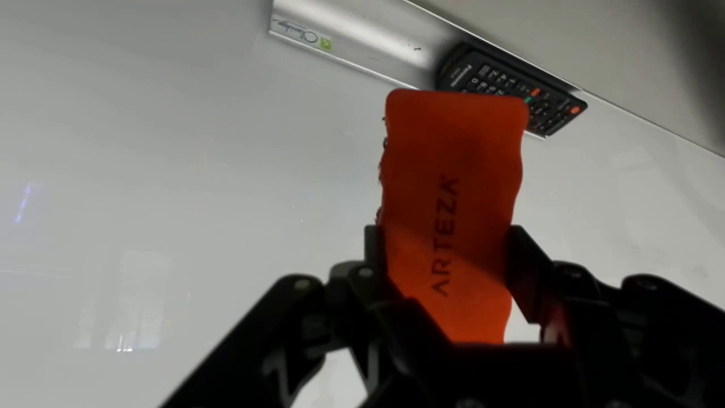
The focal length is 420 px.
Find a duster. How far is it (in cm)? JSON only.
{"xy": [452, 147], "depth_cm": 15.5}
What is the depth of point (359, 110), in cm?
35.9
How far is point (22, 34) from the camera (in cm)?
25.5
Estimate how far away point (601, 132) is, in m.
0.497
